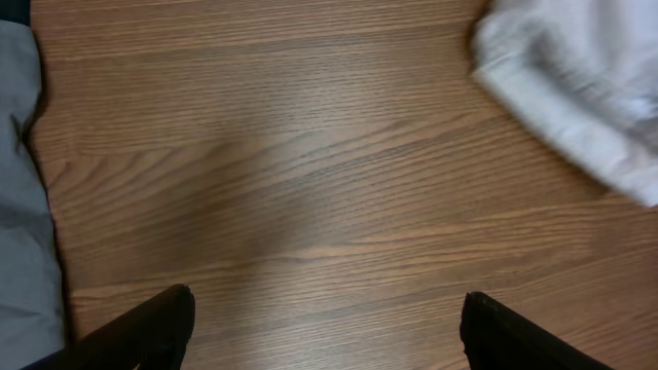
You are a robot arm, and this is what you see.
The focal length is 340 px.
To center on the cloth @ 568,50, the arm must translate right.
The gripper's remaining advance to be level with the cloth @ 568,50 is 289 mm.
